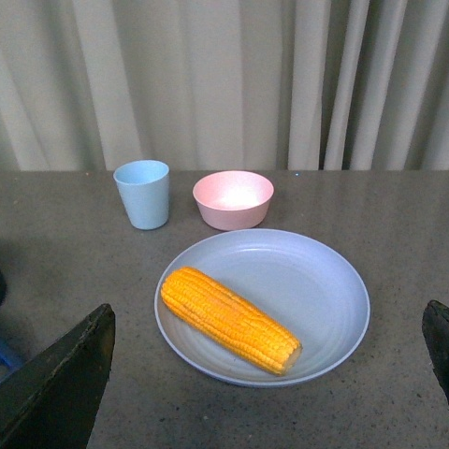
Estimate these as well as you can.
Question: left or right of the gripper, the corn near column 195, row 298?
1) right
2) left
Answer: 2)

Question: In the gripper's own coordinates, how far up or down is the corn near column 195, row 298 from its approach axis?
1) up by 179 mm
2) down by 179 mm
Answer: 2)

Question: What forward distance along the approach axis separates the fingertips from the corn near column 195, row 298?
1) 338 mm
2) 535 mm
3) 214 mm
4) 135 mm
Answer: 3)

